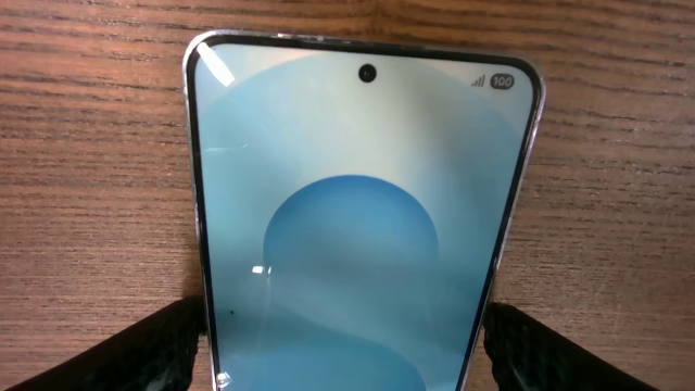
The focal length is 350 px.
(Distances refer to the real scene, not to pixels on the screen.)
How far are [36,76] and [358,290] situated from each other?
3.39 inches

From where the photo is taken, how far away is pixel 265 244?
0.276ft

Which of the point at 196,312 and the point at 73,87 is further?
the point at 196,312

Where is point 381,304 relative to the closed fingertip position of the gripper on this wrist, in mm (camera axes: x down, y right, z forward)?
(-6, 10, -4)

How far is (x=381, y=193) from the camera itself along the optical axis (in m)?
0.080

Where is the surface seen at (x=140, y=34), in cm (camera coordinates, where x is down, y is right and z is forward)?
(-3.3, -4.3, 7.1)

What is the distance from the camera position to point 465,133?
7.7 cm

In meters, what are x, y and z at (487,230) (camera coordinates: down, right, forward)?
(0.008, 0.034, 0.087)

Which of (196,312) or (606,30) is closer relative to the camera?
(606,30)

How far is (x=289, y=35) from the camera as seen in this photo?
7.2cm

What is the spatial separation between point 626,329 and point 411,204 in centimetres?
8.3

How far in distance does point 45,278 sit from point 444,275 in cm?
10.5

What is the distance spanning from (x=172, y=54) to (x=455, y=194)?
0.227 ft

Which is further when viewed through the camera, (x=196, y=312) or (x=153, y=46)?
(x=196, y=312)

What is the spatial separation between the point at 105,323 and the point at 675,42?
15.7 cm

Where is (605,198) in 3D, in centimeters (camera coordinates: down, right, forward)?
(0.0, 6.6, 8.9)

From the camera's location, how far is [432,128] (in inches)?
3.01

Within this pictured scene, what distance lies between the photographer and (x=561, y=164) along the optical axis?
0.086m

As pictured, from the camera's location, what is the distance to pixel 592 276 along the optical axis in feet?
0.322

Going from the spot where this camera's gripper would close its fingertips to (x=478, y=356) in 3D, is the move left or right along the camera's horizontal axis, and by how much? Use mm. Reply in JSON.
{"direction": "right", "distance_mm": 41}

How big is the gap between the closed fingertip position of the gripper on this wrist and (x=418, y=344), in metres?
0.022

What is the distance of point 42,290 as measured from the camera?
93mm

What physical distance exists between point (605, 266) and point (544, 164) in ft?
0.125

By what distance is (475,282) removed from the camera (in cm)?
9.2
